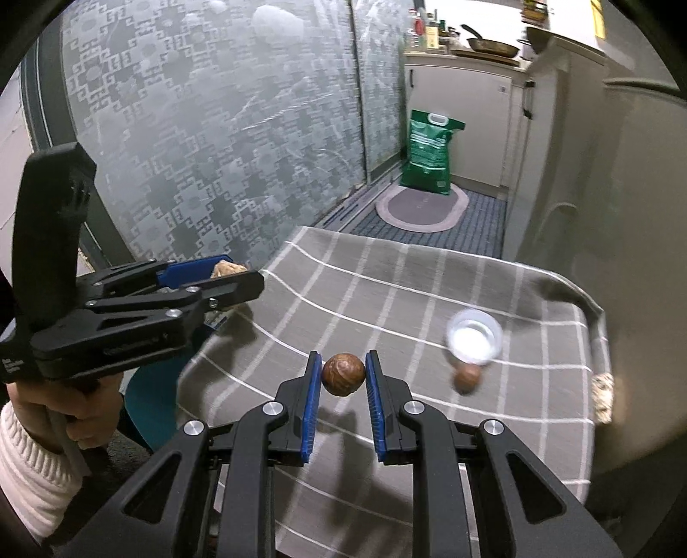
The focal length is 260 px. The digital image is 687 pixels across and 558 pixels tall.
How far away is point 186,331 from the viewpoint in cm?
9.6

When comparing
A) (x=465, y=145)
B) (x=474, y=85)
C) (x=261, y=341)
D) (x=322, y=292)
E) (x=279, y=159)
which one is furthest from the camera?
(x=465, y=145)

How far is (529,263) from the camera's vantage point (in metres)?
0.448

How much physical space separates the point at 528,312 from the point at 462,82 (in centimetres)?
126.5

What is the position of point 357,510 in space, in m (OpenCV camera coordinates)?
(0.008, 0.112, 0.098)

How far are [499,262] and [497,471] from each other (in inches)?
6.75

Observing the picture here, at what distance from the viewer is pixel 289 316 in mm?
194

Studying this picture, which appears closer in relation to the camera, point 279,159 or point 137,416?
point 137,416

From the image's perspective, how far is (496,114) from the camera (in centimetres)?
86.9

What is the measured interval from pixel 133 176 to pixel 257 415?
1.602ft

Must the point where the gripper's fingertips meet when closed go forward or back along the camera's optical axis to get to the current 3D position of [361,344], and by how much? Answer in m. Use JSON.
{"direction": "forward", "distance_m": 0.052}

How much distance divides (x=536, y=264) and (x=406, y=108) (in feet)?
3.682

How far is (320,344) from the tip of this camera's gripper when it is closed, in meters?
0.056

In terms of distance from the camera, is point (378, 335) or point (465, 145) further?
point (465, 145)

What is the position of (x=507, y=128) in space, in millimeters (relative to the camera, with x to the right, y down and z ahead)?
(776, -758, 887)

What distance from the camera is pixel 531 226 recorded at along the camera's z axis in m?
0.413

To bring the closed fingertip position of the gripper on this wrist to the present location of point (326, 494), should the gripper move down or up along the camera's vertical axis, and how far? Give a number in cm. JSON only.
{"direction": "down", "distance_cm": 6.8}

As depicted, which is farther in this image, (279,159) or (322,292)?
(279,159)

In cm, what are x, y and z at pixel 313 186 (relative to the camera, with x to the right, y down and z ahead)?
(-9.2, -32.3, 78.5)

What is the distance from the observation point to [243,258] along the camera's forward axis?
64.5cm

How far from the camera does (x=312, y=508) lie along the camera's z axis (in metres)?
0.105

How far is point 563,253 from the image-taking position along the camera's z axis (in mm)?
353

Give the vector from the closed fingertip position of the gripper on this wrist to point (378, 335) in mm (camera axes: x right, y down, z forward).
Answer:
(24, -4, 56)

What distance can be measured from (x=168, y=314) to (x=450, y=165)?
4.760ft

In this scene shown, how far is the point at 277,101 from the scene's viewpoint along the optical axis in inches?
20.58

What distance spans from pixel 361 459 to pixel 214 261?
16.2 centimetres

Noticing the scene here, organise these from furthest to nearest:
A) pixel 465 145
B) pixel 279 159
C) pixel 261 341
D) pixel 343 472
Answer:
pixel 465 145, pixel 279 159, pixel 261 341, pixel 343 472
